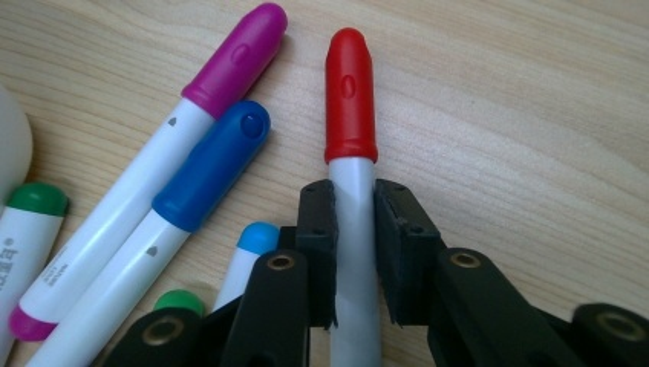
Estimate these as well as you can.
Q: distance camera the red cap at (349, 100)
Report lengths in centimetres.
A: 9.1 cm.
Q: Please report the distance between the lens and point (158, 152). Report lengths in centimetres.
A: 11.0 cm.
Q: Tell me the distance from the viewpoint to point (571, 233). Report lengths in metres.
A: 0.111 m.
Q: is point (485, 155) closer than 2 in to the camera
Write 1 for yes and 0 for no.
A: 0
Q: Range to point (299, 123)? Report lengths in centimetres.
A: 12.4 cm.
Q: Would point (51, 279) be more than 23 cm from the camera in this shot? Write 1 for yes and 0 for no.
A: 0
